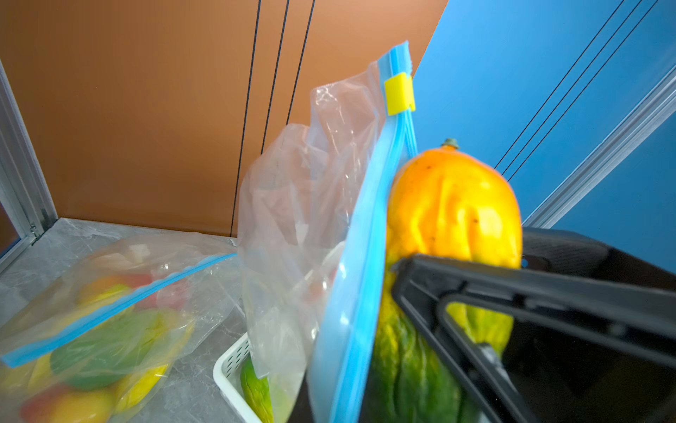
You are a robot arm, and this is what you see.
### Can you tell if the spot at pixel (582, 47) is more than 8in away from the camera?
yes

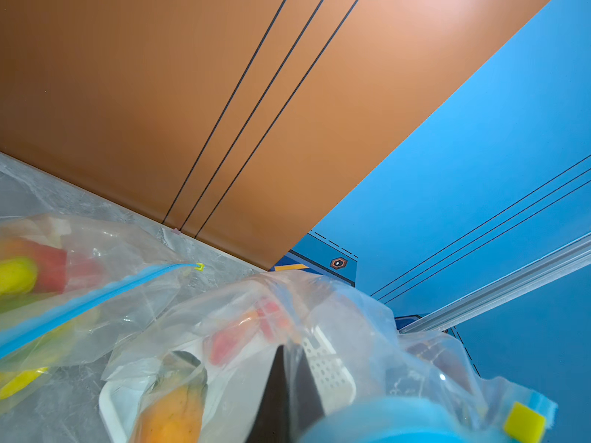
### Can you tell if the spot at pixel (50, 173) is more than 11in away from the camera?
yes

